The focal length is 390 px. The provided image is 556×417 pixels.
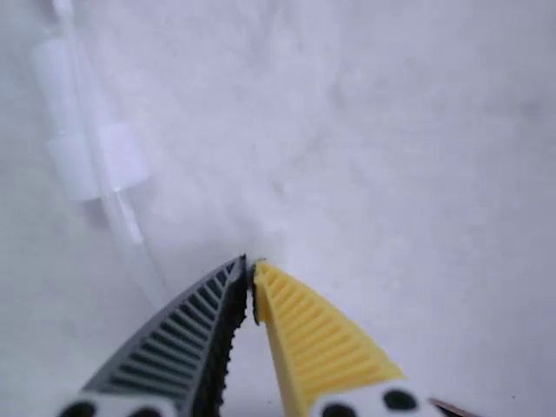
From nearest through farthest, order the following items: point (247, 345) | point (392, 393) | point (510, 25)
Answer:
point (392, 393) → point (510, 25) → point (247, 345)

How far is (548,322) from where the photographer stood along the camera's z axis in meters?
0.138

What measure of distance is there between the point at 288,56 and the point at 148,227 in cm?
7.1

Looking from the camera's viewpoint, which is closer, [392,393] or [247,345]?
[392,393]

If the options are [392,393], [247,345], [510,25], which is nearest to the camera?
[392,393]

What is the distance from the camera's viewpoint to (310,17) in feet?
0.358

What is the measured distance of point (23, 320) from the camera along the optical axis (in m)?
0.146

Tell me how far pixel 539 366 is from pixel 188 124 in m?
0.151

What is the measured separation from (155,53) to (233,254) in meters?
0.067

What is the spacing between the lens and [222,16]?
0.361 feet

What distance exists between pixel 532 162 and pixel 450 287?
1.87 inches

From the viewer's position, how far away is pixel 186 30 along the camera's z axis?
112mm

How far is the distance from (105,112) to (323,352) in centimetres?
9.3

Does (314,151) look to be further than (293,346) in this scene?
Yes

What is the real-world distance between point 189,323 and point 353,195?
0.063 metres

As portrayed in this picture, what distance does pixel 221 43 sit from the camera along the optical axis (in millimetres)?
112

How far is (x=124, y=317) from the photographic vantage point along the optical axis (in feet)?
0.471

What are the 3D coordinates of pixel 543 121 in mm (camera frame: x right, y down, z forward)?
(78, -26, 116)

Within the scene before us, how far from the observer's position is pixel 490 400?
150 millimetres

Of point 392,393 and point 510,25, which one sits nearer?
point 392,393

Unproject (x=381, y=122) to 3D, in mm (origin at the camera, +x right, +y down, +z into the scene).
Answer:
(31, -26, 117)

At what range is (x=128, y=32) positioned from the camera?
0.369 feet

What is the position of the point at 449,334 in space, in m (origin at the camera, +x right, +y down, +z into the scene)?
(0.061, 0.045, 0.140)
